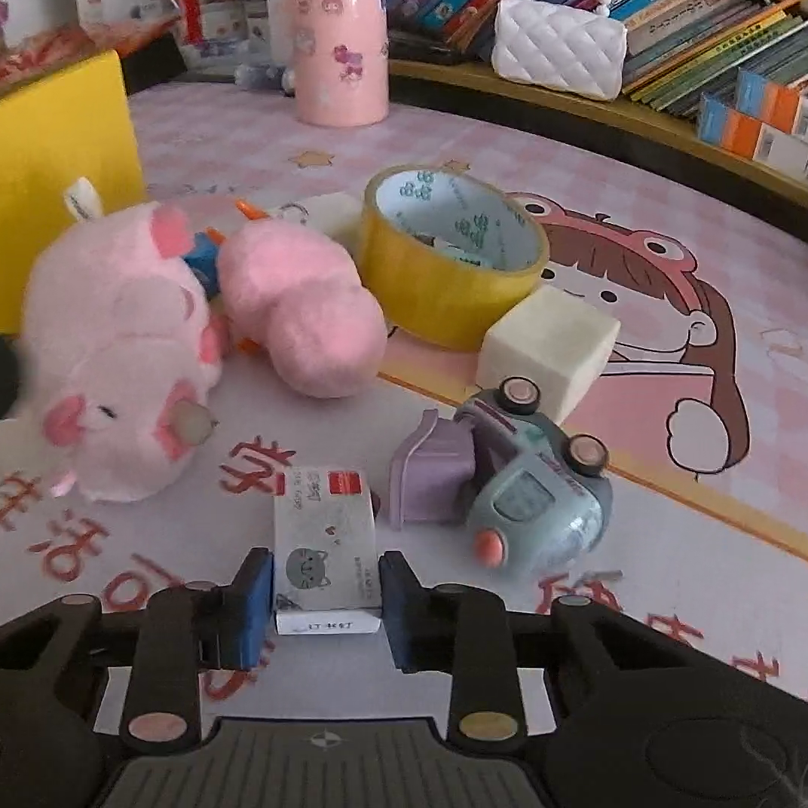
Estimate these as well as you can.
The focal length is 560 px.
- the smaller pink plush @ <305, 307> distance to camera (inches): 8
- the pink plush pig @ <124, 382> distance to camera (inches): 7
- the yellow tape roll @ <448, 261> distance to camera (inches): 8
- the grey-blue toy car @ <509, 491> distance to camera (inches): 6
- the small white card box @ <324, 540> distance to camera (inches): 6
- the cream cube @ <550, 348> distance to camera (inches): 8
